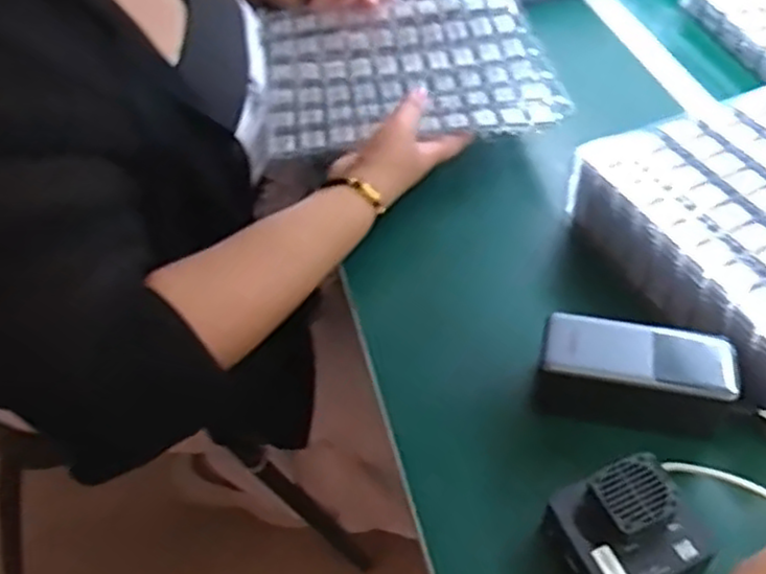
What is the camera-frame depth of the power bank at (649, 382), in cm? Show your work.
Edges: (539, 359), (740, 392)
Physical size across the view ~ 14.1 cm
Size in the image = sqrt((740 - 539)**2 + (392 - 359)**2) = 204 px
Focal length ~ 760 px
Distance = focal length * physical size / size in the image = 760 * 14.1 / 204 = 52.5 cm
